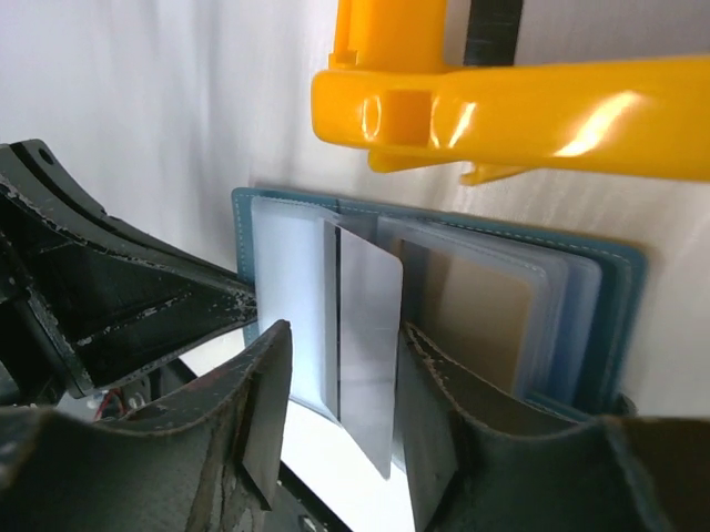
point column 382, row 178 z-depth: 0.155 meters
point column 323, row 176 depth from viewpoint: 0.173 meters
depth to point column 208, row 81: 0.207 meters
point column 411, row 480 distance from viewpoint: 0.112 meters
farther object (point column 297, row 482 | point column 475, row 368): point column 297, row 482
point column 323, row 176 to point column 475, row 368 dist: 0.092 meters
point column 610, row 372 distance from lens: 0.118 meters
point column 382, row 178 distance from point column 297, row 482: 0.181 meters
